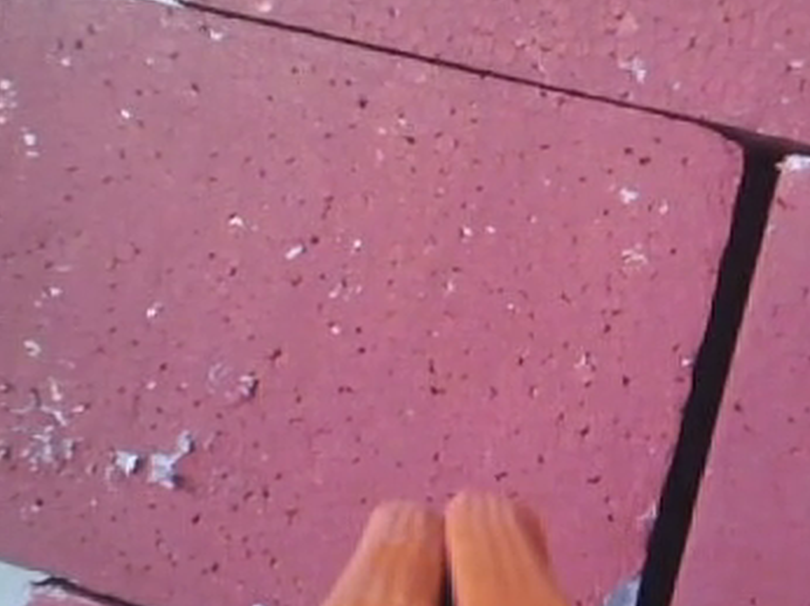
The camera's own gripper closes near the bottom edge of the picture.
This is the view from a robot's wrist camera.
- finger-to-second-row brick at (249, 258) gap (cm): 12.4
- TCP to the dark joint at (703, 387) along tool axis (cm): 9.5
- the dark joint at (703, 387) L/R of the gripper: right
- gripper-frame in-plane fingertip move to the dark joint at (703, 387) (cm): right by 4.9; down by 2.3
